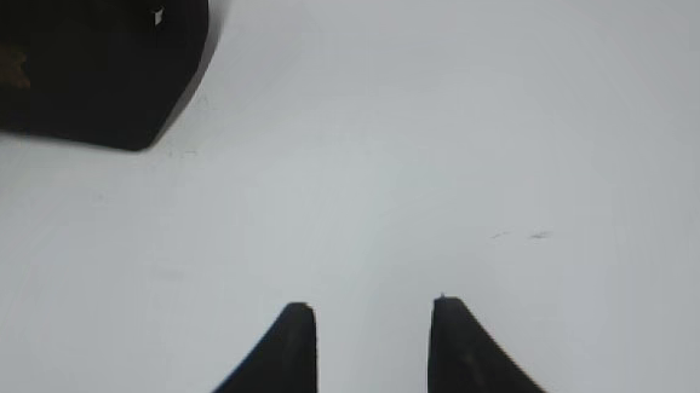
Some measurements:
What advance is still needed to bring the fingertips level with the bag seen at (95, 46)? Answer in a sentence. For the fingertips to be even with the bag seen at (95, 46), the arm must advance 287 mm.
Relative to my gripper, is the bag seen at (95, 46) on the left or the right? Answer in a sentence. To reach the bag seen at (95, 46), the hand has to go left.
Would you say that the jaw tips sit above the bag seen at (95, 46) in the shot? No.
